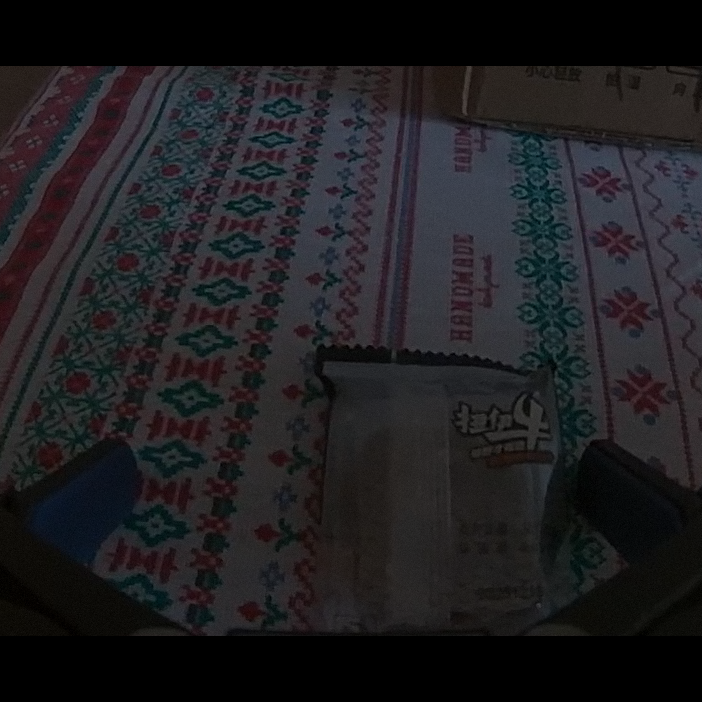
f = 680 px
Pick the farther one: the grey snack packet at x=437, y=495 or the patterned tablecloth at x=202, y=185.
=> The patterned tablecloth.
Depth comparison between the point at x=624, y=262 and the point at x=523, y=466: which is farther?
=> The point at x=624, y=262.
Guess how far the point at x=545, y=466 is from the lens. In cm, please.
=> About 14.3 cm.
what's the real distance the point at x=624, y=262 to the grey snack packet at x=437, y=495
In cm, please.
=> About 10.2 cm.
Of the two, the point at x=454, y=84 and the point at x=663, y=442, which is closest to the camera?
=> The point at x=663, y=442.
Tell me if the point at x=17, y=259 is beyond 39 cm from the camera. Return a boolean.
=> False
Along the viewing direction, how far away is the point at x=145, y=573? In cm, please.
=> About 14.0 cm.
